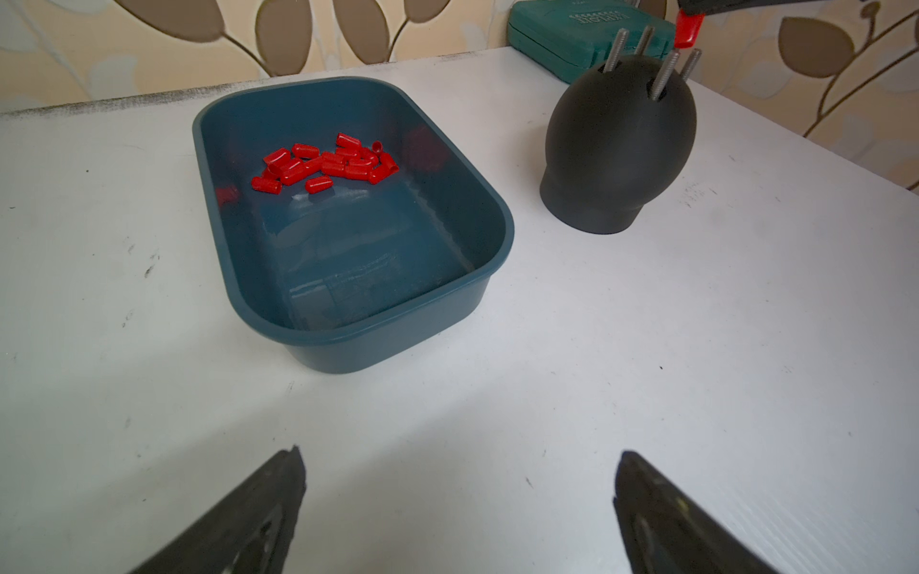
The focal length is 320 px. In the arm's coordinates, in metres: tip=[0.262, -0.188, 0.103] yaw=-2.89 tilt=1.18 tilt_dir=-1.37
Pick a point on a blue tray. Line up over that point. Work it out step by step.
Blue tray: pixel (355, 268)
Going straight down, the gripper lands at: (439, 514)
Gap right in the image ≈ -0.072 m
Gap up in the image ≈ 0.151 m
Image right, in the arm's axes = (cos(yaw), sin(yaw)) = (cos(-2.89), sin(-2.89)) = (-0.969, -0.249)
Image up, in the arm's axes = (-sin(yaw), cos(yaw)) = (0.249, -0.969)
Move = gap right * image right + gap up * image up = -0.072 * (-0.969, -0.249) + 0.151 * (0.249, -0.969) = (0.107, -0.128) m
Goal = tip + move = (0.262, -0.188) + (0.107, -0.128) = (0.369, -0.316) m
Distance to move = sqrt(0.107^2 + (-0.128)^2) = 0.167 m
Already lined up (within 0.02 m)? 0.167 >= 0.02, so no
